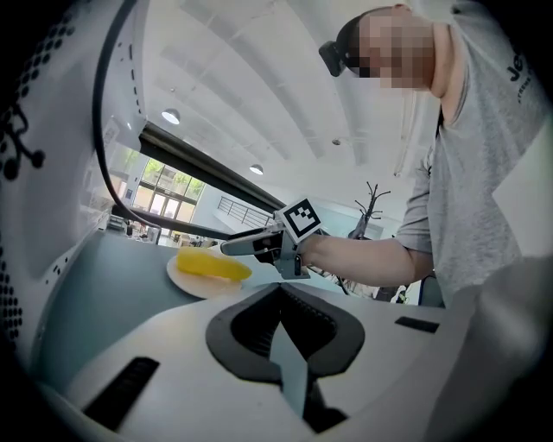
Do you think the point at (164, 195) or the point at (219, 127) is closer to the camera? Format: JSON
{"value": "point at (219, 127)"}
Does the camera see the point at (207, 180) from a shorter distance than the point at (228, 217)? Format: JSON
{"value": true}
What distance is the point at (168, 187) from the camera at? Give it in metres. Format: JSON
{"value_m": 5.0}
how far away is the point at (219, 127) from the point at (207, 180)
Give it in metres. Format: JSON
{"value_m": 5.1}
